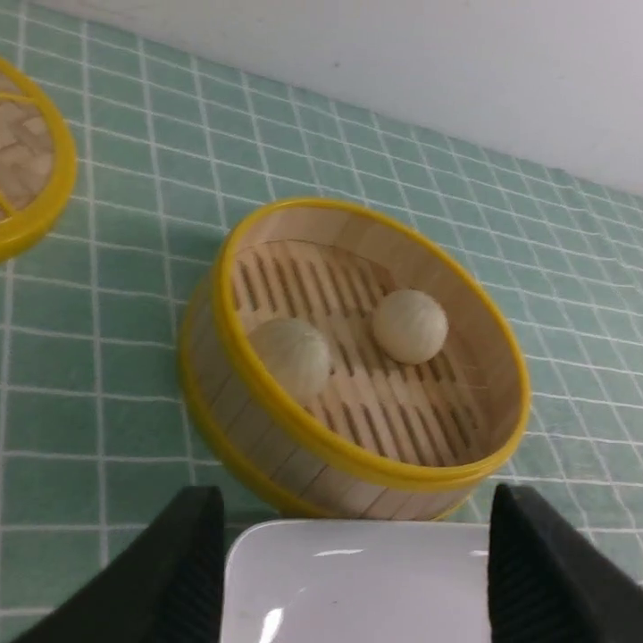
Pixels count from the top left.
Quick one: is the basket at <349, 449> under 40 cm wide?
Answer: yes
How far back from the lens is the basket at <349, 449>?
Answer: roughly 40.3 cm
